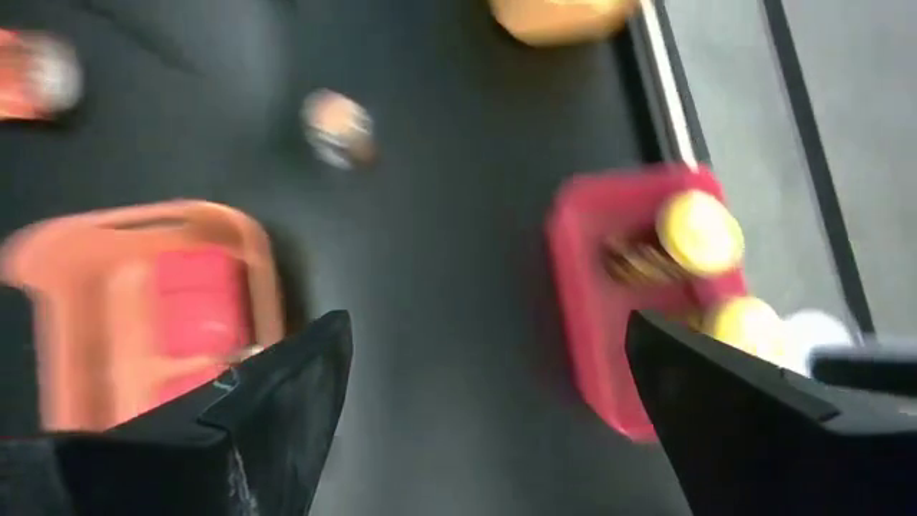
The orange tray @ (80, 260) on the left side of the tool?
Yes
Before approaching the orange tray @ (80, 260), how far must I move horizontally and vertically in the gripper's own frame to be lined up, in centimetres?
Left 26.3 centimetres and down 5.5 centimetres
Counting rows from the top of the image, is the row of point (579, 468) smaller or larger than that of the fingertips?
Larger
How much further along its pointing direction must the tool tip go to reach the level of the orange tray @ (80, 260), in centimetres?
19.2 centimetres
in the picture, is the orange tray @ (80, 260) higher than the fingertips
Yes
